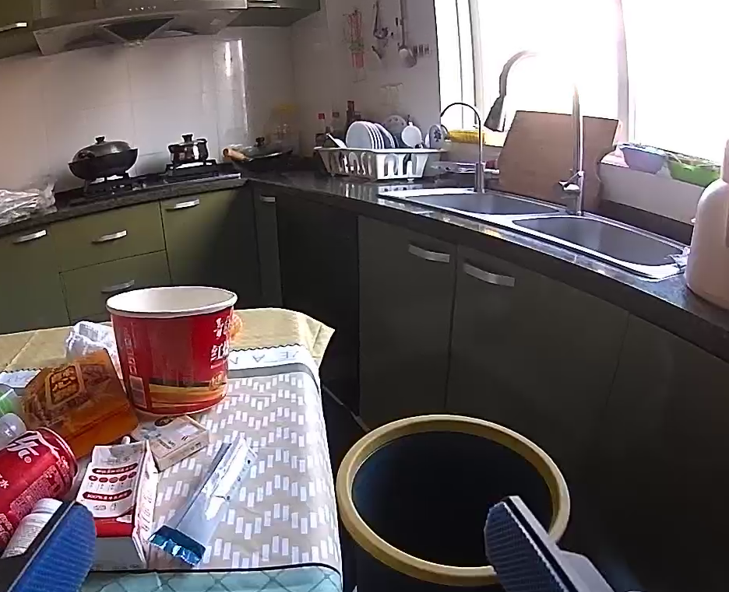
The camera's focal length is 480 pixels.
- What's the depth of the spot at pixel x=188, y=124 in this frame? Tell me briefly.
- Depth: 89.6 in.
- camera to the spot at pixel x=356, y=326 distance pls
Tell me briefly.
- Looks like 56.4 in.
- distance from camera to the spot at pixel x=576, y=229? Tell me briefly.
- I'd say 43.6 in.
- Give me the depth of the spot at pixel x=586, y=317. Tell me briefly.
- It's about 28.1 in away.
- i need the depth for the spot at pixel x=126, y=24
Tell me briefly.
- I'd say 68.6 in.
- delta depth the spot at pixel x=483, y=282 vs the spot at pixel x=621, y=552? Tell me briefly.
- Close to 10.0 in.
- What's the as-the-crow-flies distance from the spot at pixel x=576, y=229 to the spot at pixel x=586, y=317? Tell me briefly.
- I get 18.8 in.
- Checking: how far is the spot at pixel x=356, y=326 from the spot at pixel x=483, y=282? Tell me briefly.
- That's roughly 23.0 in.
